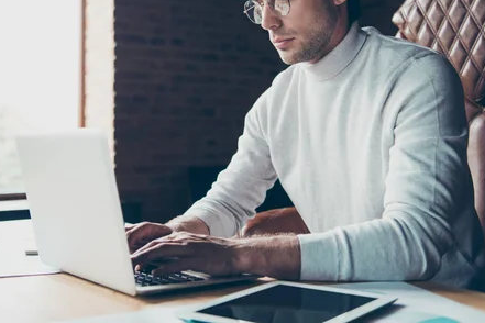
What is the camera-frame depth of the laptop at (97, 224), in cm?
107.1
